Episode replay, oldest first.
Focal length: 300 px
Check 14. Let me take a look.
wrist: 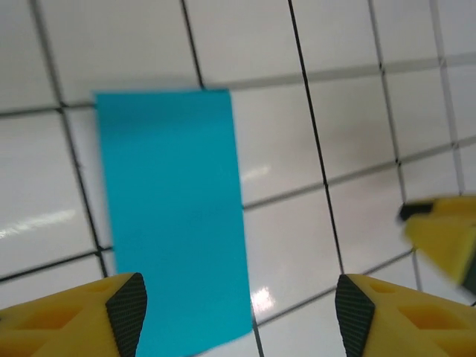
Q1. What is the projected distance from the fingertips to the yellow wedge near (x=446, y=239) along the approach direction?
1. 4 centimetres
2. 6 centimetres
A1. 2

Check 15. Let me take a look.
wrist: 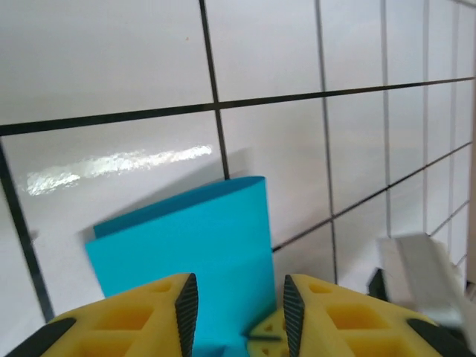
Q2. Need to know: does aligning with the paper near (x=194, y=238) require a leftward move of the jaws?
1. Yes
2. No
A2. 1

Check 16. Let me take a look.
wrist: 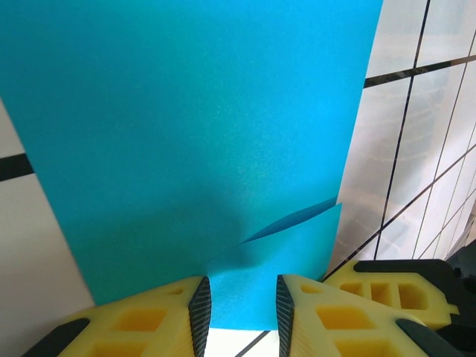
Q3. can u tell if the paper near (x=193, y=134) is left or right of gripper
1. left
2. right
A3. 1

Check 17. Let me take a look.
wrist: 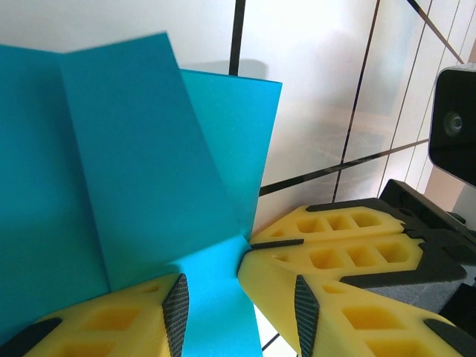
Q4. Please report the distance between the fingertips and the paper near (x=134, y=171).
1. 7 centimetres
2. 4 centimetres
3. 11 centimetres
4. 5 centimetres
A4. 4

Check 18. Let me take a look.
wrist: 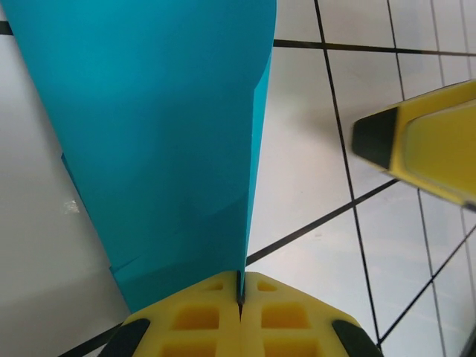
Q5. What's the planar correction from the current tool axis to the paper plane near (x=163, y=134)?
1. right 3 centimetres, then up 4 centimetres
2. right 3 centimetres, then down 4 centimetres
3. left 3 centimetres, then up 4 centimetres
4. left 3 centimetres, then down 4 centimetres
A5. 3

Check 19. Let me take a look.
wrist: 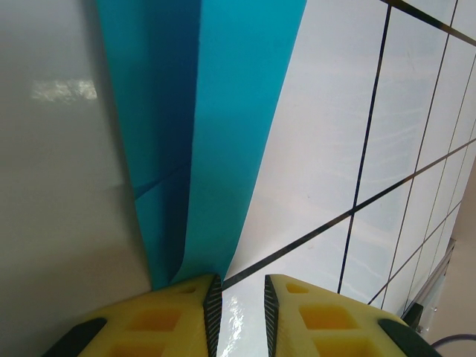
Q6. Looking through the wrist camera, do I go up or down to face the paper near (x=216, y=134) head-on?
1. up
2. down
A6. 1

